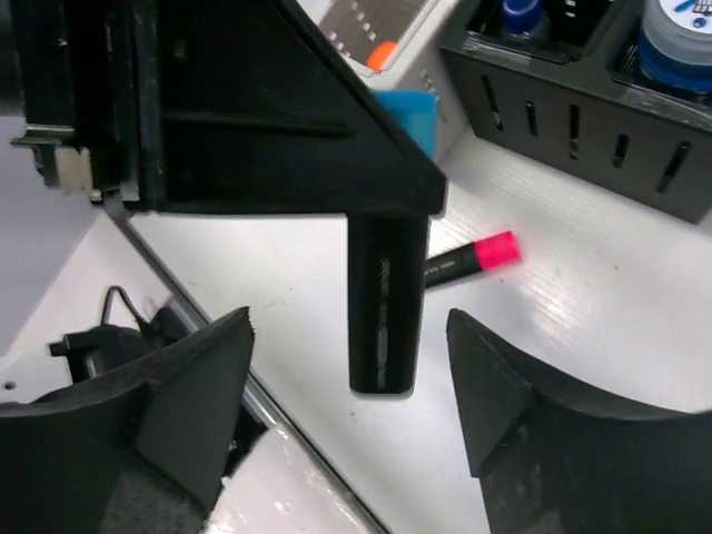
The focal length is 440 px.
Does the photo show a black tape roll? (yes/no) No.
